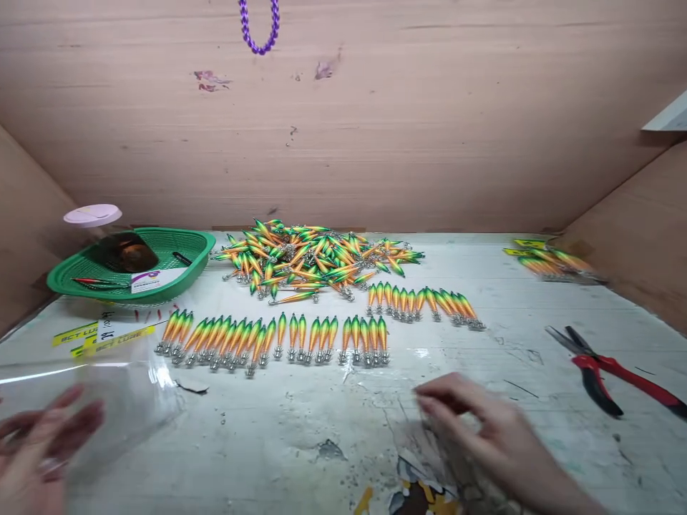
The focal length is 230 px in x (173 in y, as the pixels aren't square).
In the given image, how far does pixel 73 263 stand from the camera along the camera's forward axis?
0.36m

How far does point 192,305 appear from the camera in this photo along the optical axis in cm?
39.7

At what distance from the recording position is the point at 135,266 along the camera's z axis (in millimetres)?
439

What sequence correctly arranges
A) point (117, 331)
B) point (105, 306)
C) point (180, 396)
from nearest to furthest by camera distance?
1. point (180, 396)
2. point (117, 331)
3. point (105, 306)

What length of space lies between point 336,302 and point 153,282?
0.39 m

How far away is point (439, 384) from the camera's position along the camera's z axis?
0.879 feet

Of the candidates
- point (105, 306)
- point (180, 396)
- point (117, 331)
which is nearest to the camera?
point (180, 396)

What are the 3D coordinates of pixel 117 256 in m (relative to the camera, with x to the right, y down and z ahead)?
(-0.518, -0.004, 0.420)

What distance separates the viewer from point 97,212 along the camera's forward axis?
1.067ft

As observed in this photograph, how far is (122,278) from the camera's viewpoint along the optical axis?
1.357 feet

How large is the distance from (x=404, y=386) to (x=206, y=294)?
406mm

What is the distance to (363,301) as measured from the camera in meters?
0.47

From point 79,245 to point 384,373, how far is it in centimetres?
71.3

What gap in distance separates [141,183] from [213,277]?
0.32 m

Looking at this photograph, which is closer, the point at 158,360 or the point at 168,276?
the point at 158,360

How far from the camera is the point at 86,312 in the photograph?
0.34m

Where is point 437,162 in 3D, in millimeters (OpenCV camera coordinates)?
(171, -243, 482)

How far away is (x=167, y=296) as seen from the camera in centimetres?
36.7

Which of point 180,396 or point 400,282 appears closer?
point 180,396

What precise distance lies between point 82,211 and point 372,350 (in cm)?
61.4

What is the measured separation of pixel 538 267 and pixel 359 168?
0.55 metres

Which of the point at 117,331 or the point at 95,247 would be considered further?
the point at 95,247

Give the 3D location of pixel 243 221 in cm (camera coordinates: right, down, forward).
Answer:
(-24.2, -11.5, 50.8)
